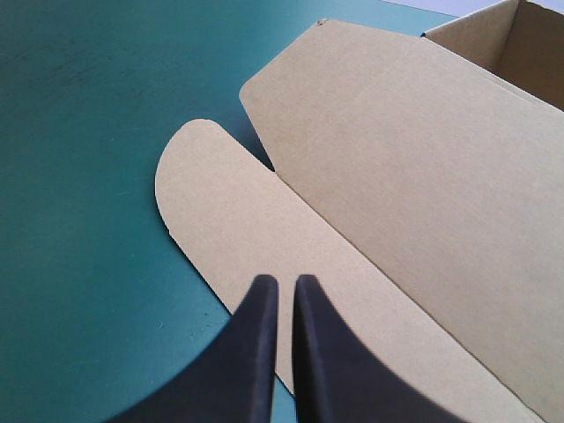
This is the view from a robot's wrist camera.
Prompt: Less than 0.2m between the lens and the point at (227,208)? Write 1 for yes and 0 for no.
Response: 0

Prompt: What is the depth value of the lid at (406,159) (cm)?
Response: 34.8cm

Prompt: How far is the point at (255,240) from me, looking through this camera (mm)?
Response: 331mm

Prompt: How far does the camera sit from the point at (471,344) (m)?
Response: 0.277m

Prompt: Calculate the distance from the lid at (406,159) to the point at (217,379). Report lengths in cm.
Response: 30.3cm

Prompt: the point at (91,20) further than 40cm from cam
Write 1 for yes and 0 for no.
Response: 1

